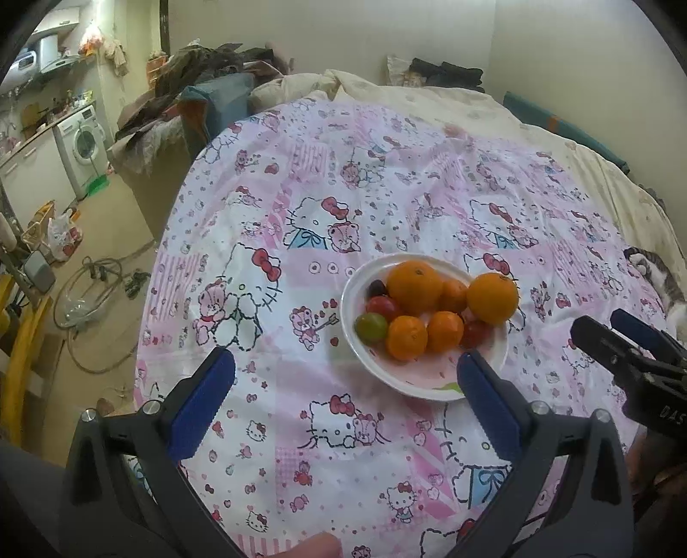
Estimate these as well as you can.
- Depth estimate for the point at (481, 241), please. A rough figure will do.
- 385 mm
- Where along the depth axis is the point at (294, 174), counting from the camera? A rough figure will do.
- 461 mm
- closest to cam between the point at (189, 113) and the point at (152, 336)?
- the point at (152, 336)
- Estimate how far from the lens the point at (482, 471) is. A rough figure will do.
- 167 mm
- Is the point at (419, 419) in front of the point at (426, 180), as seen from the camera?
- yes
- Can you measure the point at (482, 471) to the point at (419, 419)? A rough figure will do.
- 85 mm
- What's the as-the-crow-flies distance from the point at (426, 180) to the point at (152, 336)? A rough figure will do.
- 531 mm
